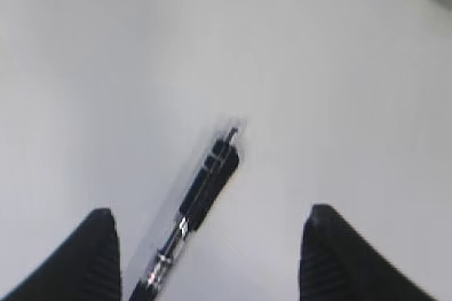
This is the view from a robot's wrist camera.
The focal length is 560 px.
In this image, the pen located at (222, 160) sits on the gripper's right.
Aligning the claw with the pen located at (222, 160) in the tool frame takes 0.010 m to the right and 0.069 m down.
